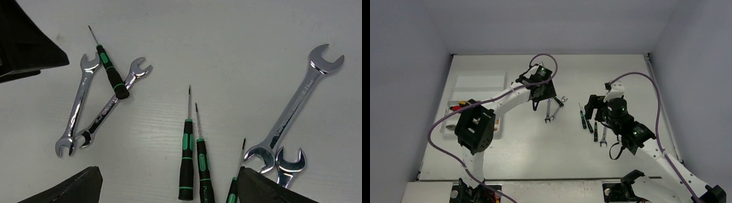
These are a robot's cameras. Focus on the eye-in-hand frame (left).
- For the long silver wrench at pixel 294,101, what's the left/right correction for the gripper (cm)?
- 14.7 cm right
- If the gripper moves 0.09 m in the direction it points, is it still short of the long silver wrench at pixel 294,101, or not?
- yes
